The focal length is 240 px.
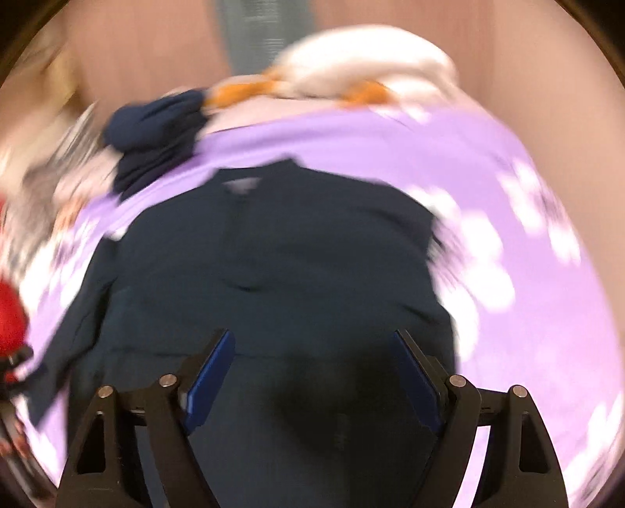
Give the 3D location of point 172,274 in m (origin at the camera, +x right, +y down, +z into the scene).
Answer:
(-0.196, 0.010, 0.300)

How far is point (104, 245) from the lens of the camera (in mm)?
340

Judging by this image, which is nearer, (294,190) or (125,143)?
(294,190)

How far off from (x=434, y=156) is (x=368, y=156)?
5.71 inches

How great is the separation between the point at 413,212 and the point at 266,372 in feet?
0.883

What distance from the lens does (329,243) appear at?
11.50 inches

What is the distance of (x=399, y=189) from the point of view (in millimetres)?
346

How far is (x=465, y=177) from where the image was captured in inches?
14.86

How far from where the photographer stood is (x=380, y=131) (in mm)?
456

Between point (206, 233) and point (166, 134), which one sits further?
point (166, 134)

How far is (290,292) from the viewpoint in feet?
0.840

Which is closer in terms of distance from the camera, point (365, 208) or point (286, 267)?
point (286, 267)

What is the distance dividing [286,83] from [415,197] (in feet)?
1.659

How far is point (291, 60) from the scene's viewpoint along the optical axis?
0.490 meters

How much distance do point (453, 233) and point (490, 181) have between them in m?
0.207

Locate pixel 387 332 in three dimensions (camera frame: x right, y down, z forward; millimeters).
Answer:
(70, 59, 208)

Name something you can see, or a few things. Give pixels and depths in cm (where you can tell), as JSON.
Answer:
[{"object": "red cushion", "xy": [10, 313]}, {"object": "garment", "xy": [274, 266], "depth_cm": 27.8}]

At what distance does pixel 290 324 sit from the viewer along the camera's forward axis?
0.234 m
